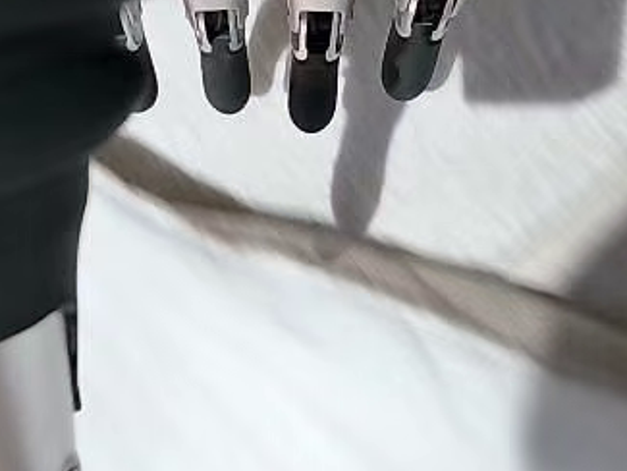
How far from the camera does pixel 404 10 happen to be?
5.90 inches

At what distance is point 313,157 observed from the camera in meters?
0.258

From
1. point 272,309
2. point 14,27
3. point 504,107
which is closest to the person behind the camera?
point 14,27

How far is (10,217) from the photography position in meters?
0.058

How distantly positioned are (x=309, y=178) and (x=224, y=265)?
0.074 meters

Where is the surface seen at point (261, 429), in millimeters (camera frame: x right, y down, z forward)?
(-31, 114, 351)

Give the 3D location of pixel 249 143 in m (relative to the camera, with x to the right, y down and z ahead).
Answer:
(-0.029, -0.041, 0.271)

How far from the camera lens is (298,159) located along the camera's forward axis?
10.32 inches

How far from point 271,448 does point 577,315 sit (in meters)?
0.196

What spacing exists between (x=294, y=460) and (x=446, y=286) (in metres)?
0.159

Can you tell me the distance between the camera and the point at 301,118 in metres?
0.188

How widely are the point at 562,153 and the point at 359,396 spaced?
0.476 feet

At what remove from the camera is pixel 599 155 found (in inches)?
8.21

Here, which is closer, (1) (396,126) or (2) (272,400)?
(1) (396,126)

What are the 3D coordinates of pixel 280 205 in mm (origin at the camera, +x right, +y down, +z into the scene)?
(-15, -13, 275)

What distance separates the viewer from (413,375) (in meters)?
0.274

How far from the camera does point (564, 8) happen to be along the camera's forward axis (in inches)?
7.75

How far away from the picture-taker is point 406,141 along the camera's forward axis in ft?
0.772

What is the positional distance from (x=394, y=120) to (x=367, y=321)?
0.091m

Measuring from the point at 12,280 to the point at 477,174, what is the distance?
0.192m

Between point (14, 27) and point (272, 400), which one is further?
point (272, 400)

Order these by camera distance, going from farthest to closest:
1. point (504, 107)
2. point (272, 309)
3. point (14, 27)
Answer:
1. point (272, 309)
2. point (504, 107)
3. point (14, 27)
